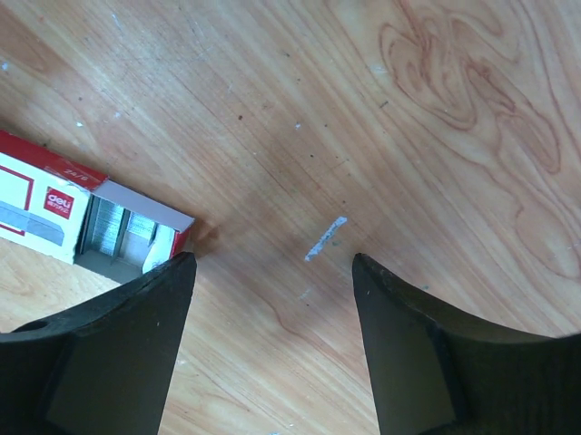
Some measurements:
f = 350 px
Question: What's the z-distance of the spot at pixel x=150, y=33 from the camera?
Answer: Roughly 116 millimeters

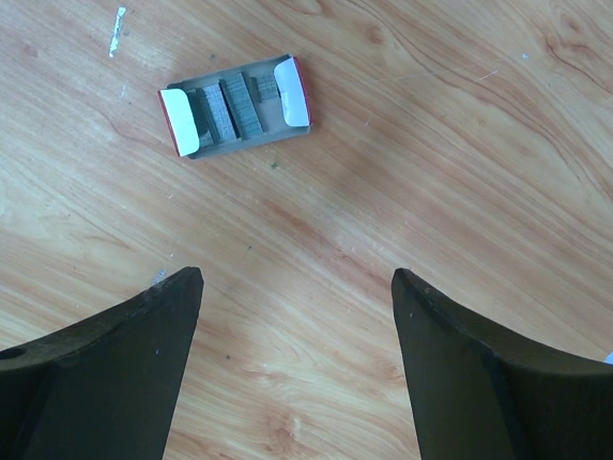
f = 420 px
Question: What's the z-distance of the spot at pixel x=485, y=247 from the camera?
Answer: Roughly 261 millimeters

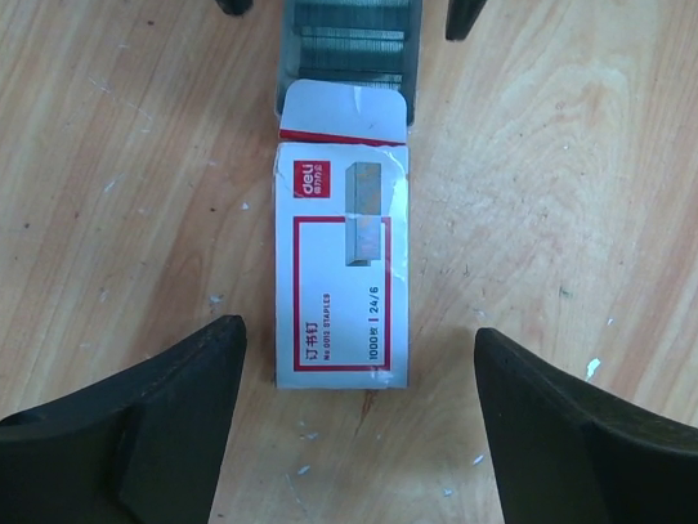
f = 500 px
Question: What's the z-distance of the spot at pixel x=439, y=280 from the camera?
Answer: Roughly 155 millimeters

